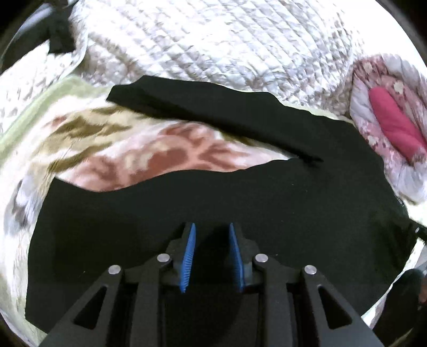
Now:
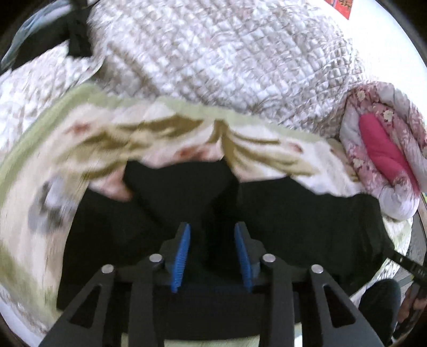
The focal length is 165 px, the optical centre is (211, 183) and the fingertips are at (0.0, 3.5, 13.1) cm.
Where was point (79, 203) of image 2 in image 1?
[45, 197]
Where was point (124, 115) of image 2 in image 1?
[104, 100]
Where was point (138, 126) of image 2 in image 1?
[116, 108]
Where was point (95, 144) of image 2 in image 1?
[67, 131]
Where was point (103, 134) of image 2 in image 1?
[76, 120]
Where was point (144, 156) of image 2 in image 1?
[122, 139]
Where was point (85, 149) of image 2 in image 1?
[56, 139]
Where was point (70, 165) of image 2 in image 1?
[40, 158]
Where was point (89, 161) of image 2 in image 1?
[59, 150]
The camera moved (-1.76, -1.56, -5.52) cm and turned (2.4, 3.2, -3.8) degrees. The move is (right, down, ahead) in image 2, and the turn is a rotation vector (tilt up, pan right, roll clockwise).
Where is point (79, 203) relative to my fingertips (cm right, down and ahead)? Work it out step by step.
Same point in image 1: (45, 197)
Lens distortion: too large to triangulate
Estimated depth: about 14.1 cm
Right of the camera: about -14.8 cm
Down from the camera: about 2.3 cm
Offset = (right, down, depth) - fingertips = (-14.8, 2.3, 14.1) - (0.0, 3.5, 13.1) = (-14.8, -1.2, 1.0) cm
Is that point where the fingertips would close? no
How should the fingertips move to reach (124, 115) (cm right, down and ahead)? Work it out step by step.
Same point in image 1: (104, 100)
Lens distortion: too large to triangulate
Estimated depth: about 23.6 cm
Right of the camera: about -14.7 cm
Down from the camera: about -11.4 cm
Offset = (right, down, depth) - fingertips = (-14.7, -11.4, 23.6) - (0.0, 3.5, 13.1) = (-14.7, -14.9, 10.5) cm
Is that point where the fingertips would close? no
